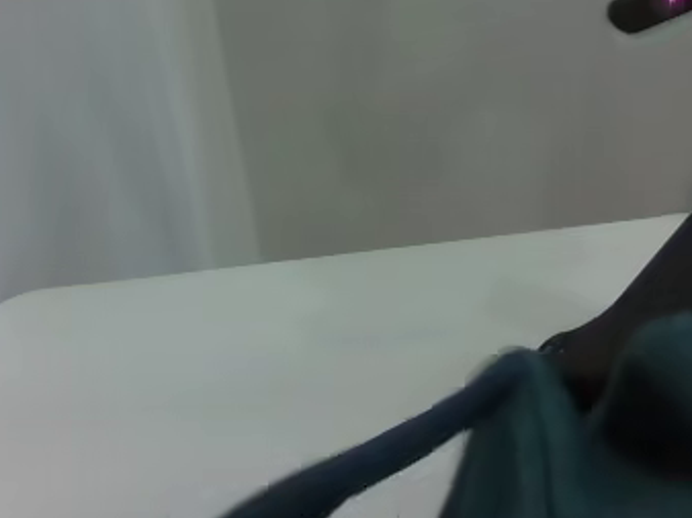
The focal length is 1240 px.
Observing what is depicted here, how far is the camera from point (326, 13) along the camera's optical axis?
1.694 m

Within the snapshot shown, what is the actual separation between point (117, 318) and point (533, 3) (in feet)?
3.566

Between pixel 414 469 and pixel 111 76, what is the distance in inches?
25.49

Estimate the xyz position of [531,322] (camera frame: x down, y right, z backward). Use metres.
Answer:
(0.034, 0.098, -0.678)

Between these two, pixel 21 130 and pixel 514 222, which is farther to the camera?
pixel 514 222

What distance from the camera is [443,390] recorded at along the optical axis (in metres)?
0.629

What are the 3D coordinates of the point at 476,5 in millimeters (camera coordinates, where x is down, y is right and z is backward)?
(-345, 176, -1693)

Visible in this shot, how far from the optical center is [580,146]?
1.775 m

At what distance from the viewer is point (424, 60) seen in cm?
172.1

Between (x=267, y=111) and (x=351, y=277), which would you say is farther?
(x=267, y=111)

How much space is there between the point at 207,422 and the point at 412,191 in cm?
119.3

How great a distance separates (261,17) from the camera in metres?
1.696

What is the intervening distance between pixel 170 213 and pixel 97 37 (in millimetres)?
260

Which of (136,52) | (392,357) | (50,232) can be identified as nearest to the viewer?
(392,357)

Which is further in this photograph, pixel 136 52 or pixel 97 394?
pixel 136 52

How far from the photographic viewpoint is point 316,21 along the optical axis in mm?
1699

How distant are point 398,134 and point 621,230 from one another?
101.4cm

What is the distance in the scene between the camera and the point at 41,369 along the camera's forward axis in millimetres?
704

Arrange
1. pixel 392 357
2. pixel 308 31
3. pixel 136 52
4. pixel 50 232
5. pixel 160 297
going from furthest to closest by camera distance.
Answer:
pixel 308 31, pixel 136 52, pixel 50 232, pixel 160 297, pixel 392 357

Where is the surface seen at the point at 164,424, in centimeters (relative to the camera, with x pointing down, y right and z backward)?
(8.4, -9.2, -63.4)

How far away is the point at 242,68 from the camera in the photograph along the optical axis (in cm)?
172.3

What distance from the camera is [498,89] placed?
5.709ft

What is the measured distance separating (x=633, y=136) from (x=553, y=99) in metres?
0.125
